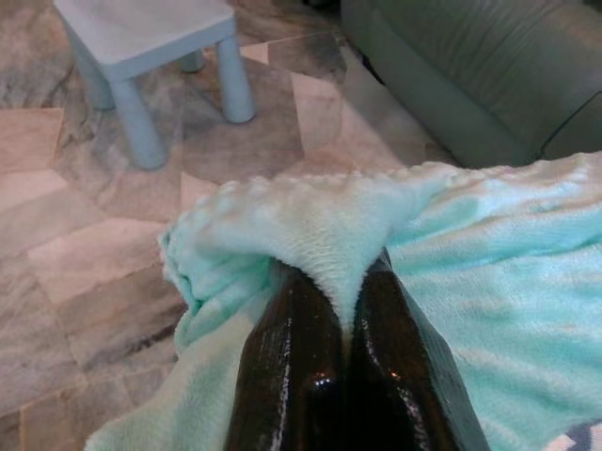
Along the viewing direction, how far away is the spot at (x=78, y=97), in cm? 105.6 cm
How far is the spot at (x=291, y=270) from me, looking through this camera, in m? 0.075 m
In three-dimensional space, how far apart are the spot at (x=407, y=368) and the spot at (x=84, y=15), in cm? 99.8 cm
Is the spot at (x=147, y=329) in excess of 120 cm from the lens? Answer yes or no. No
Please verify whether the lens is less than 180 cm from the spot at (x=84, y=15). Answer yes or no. Yes
